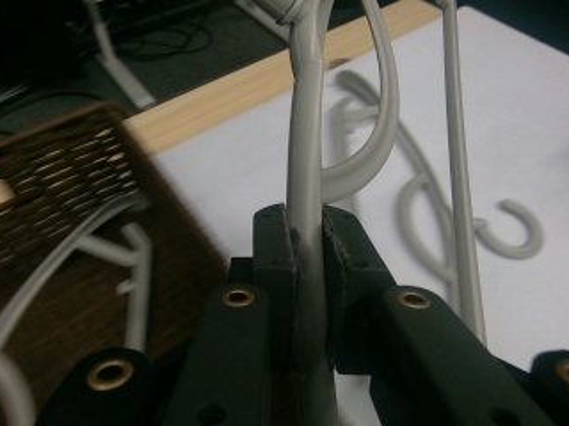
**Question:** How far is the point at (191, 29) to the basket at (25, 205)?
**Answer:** The distance separating the point at (191, 29) and the basket at (25, 205) is roughly 175.1 centimeters.

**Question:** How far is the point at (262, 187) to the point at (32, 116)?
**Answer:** The distance separating the point at (262, 187) and the point at (32, 116) is roughly 140.3 centimeters.

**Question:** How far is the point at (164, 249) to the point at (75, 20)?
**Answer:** The distance separating the point at (164, 249) and the point at (75, 20) is roughly 156.6 centimeters.

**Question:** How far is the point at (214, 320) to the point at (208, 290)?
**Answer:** The distance separating the point at (214, 320) and the point at (208, 290) is roughly 25.9 centimeters.

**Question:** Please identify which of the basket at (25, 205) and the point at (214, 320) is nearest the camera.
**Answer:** From the camera's viewpoint, the closer of the basket at (25, 205) and the point at (214, 320) is the point at (214, 320).

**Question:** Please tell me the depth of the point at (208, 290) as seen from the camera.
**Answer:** The camera is separated from the point at (208, 290) by 31.5 centimeters.

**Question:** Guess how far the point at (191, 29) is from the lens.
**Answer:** The camera's distance to the point at (191, 29) comes out to 179.9 centimeters.

